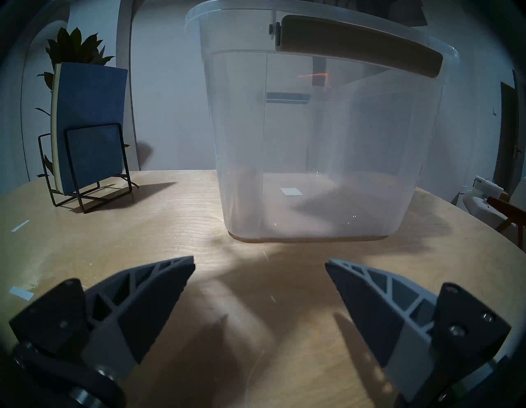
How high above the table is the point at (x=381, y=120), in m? 0.138
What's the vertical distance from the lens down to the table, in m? 0.131
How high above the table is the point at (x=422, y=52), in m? 0.192
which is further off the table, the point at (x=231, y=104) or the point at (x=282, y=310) point at (x=231, y=104)
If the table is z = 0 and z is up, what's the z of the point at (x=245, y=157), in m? 0.100
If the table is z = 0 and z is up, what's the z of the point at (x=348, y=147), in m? 0.111
